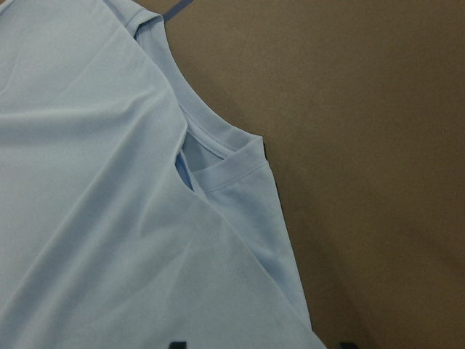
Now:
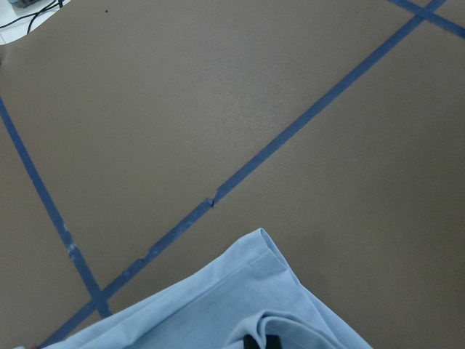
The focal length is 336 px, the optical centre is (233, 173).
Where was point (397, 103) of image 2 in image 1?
out of view
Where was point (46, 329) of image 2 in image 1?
out of view
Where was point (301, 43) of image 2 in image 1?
out of view
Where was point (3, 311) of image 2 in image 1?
out of view
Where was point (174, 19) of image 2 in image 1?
out of view
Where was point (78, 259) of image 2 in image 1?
out of view
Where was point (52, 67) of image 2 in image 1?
out of view
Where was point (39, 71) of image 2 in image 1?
out of view
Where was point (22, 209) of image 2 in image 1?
out of view
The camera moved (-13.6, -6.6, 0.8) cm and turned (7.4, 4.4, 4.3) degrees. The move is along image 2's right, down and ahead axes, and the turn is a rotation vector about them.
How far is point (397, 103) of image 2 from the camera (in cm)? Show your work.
Same point in image 1: out of view, so can't triangulate
Depth by eye ≈ 28.9 cm
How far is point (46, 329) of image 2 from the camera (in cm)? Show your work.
Same point in image 1: out of view, so can't triangulate
Depth by eye ≈ 28.8 cm
